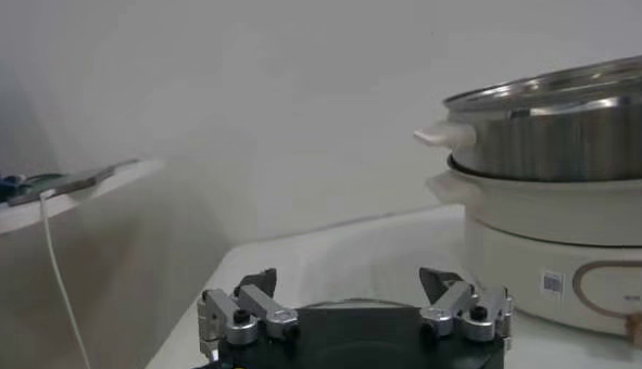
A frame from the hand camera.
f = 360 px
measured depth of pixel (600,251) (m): 0.271
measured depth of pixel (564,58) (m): 0.632
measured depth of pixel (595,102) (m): 0.250
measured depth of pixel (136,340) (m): 0.829
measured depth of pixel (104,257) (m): 0.780
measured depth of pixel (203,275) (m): 0.780
